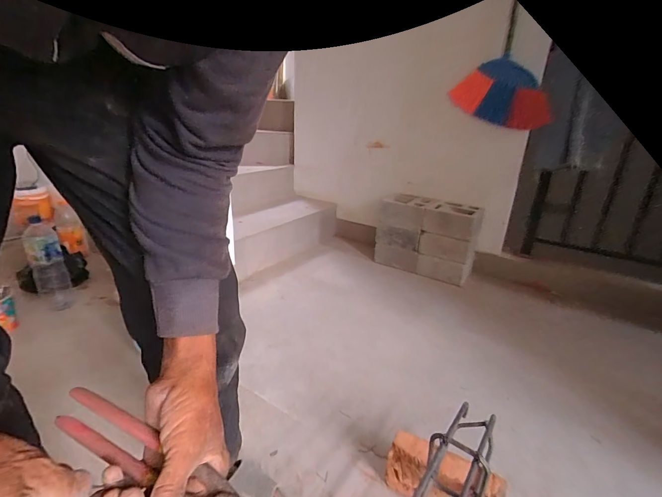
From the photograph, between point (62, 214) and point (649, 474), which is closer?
point (649, 474)

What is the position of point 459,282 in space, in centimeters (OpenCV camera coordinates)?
(49.8, 13.0, 131.5)

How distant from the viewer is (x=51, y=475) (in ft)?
0.781

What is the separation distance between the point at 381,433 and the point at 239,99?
71.5 centimetres

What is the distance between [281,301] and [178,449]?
0.974 metres

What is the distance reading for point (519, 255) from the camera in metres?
1.313

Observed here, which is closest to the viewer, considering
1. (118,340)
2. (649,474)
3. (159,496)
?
(159,496)

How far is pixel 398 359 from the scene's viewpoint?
1036 mm

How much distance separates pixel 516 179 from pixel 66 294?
1.601 m

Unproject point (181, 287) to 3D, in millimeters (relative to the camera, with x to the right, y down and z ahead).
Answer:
(-140, 37, 319)

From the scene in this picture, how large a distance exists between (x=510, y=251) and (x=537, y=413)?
2.206ft

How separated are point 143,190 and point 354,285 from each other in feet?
3.685

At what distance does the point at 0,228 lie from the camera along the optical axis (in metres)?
0.384

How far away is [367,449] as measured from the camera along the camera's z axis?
0.706 m

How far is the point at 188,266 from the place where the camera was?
0.317 m

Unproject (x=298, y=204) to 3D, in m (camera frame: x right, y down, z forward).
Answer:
(-0.166, -0.228, 1.768)

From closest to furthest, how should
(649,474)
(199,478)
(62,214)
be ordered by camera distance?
(199,478)
(649,474)
(62,214)

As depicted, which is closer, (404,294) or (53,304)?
(53,304)

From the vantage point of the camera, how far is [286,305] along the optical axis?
4.027 feet

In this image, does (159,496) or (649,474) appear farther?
(649,474)

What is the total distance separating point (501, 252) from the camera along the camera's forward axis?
142.9 cm

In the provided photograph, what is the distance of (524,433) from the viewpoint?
0.754 metres

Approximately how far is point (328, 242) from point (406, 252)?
1.224ft
